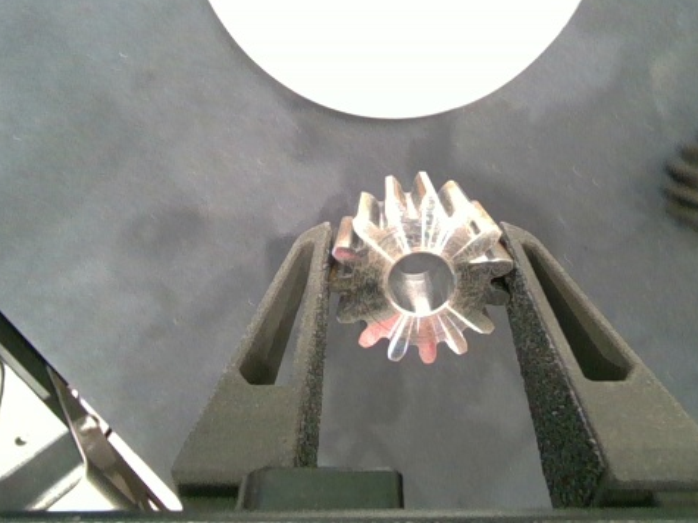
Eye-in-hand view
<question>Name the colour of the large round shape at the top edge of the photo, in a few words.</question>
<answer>Bright white</answer>
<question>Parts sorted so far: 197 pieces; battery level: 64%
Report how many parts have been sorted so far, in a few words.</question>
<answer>197 pieces</answer>
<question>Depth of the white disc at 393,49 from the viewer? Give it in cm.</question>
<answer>16.7 cm from the camera.</answer>
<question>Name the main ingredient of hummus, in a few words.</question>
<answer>Chickpeas</answer>
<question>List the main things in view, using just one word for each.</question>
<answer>Gear, disc, gripper</answer>
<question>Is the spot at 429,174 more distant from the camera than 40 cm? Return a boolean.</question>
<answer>false</answer>
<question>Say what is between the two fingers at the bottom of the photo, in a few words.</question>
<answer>A shiny metal gear</answer>
